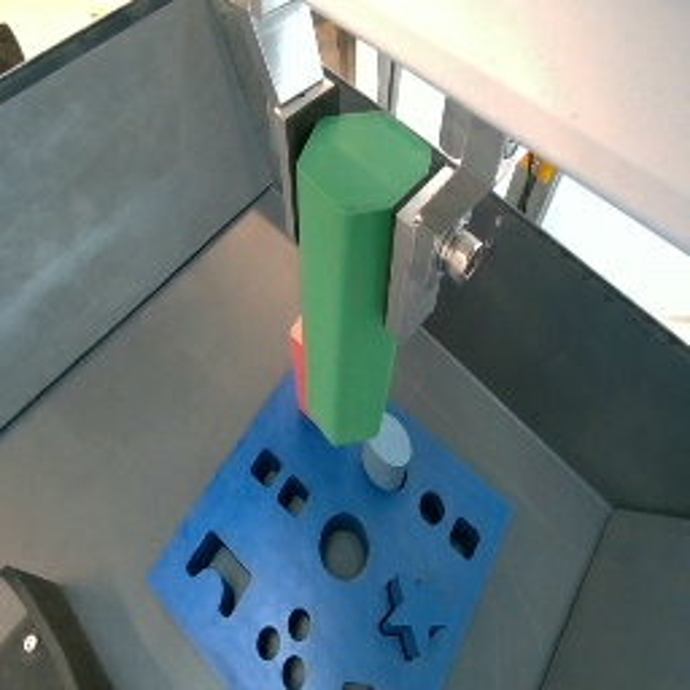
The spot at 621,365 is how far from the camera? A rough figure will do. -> 37 centimetres
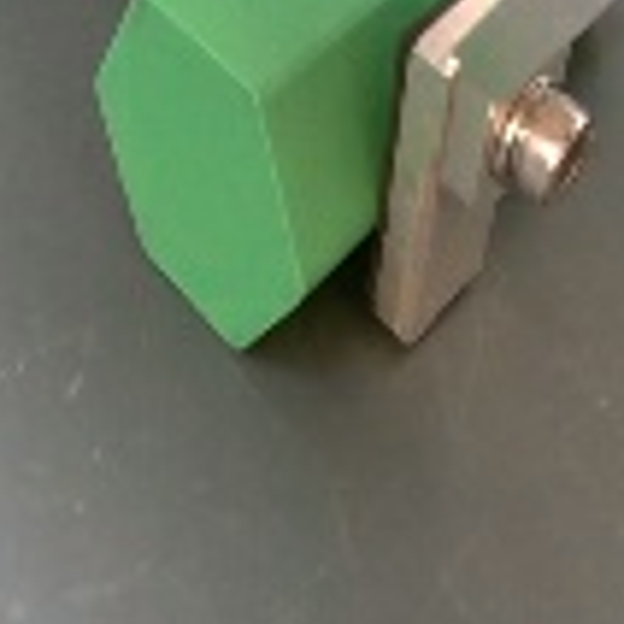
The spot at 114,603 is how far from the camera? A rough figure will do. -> 11 centimetres
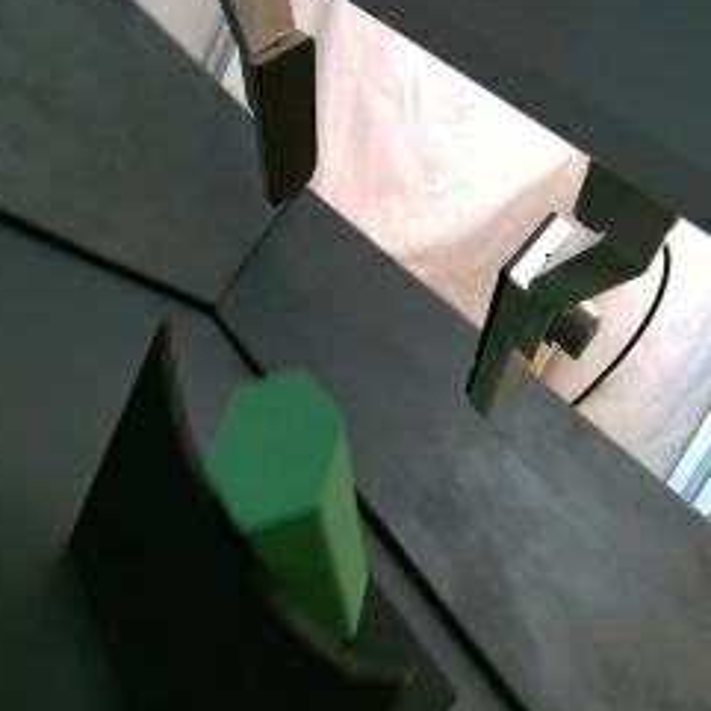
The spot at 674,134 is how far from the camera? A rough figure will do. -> 6 centimetres
